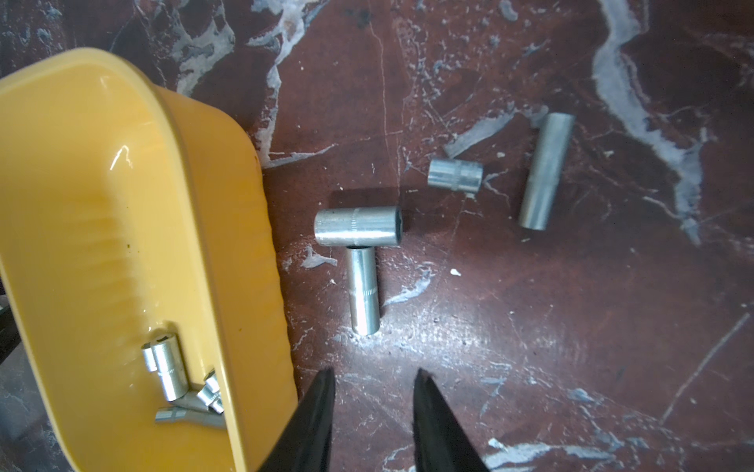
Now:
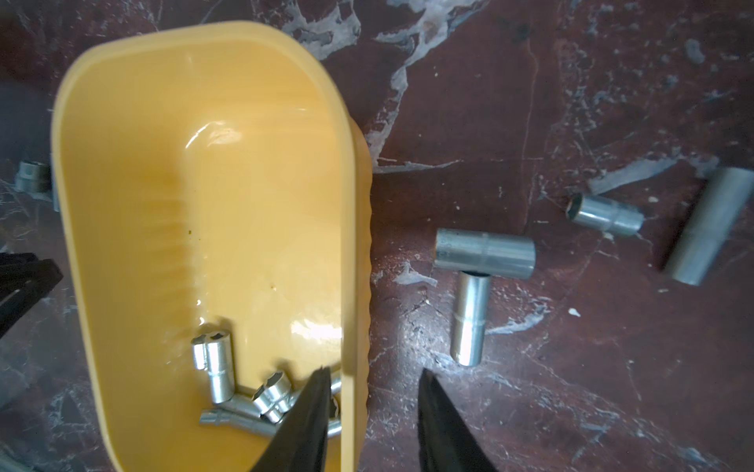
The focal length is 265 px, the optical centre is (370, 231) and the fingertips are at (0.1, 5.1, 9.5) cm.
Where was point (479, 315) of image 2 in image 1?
[367, 286]
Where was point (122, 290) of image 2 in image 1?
[61, 304]
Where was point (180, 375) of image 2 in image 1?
[136, 379]
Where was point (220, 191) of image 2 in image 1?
[145, 204]
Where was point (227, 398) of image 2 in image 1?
[180, 395]
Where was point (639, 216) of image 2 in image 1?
[478, 171]
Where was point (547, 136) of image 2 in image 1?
[402, 110]
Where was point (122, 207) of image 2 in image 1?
[51, 229]
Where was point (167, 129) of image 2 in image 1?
[86, 154]
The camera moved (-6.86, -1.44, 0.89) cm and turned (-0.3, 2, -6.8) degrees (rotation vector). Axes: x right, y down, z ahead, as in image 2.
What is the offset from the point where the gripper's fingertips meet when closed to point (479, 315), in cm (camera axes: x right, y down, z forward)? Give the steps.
In image 1: (367, 286)
Lens distortion: small
Corrected for the turn = (367, 286) rotated by (0.3, -2, 6.8) degrees = (351, 283)
Parallax in x = 351 - 479 = -128 px
Pixels from centre = 351 - 370 = -19 px
Depth = (focal length * move right - pixels from centre * move ahead) / parallax = (265 * (-6.86) - (-19) * 0.89) / (-128) = (-1817.9 - (-16.91)) / (-128) = -1800.99 / (-128) = 14.1 cm
Right of the camera ≈ 5.8 cm
Down from the camera ≈ 4.1 cm
Offset = (right, down, depth) - fingertips = (5.8, 4.1, 14.1) - (0.1, 5.1, 9.5) = (5.7, -1.0, 4.6) cm
Between the fingers? no
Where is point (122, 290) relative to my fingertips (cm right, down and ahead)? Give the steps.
In image 1: (61, 304)
Lens distortion: small
Corrected for the turn = (61, 304) rotated by (0.3, -2, 6.8) degrees = (32, 266)
Parallax in x = 32 - 122 = -90 px
Pixels from centre = 32 - 370 = -338 px
Depth = (focal length * move right - pixels from centre * move ahead) / parallax = (265 * (-6.86) - (-338) * 0.89) / (-90) = (-1817.9 - (-300.82)) / (-90) = -1517.08 / (-90) = 16.9 cm
Right of the camera ≈ -15.9 cm
Down from the camera ≈ 3.5 cm
Offset = (right, down, depth) - fingertips = (-15.9, 3.5, 16.9) - (0.1, 5.1, 9.5) = (-16.0, -1.6, 7.4) cm
Between the fingers? no
